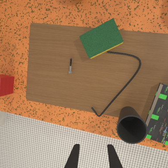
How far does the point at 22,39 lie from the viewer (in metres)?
0.46

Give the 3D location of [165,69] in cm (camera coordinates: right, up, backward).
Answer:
(22.2, 3.8, -37.6)

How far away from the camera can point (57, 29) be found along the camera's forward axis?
429 mm

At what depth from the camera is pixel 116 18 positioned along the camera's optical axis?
38.9 cm

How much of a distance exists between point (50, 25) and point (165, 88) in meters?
0.37

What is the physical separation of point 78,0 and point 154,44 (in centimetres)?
24.8

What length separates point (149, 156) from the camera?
1.11 metres

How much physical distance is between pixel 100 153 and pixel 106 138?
0.15 metres

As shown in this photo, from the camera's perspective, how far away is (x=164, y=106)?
0.36 meters

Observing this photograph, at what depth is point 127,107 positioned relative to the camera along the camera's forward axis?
1.277 ft

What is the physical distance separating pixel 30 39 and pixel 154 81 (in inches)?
15.38

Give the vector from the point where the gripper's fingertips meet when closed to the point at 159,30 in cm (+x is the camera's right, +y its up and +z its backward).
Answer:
(19.2, 19.4, -24.5)

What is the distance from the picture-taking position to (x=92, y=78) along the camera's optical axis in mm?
424

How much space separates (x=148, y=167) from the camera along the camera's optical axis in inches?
44.41

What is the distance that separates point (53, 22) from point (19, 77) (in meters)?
0.21

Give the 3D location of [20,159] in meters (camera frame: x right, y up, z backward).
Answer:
(-0.612, -0.728, -1.398)

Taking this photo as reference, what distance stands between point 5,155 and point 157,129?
1553 mm

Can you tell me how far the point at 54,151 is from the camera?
1305 mm

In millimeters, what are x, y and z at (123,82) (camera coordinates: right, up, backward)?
(113, 4, -405)
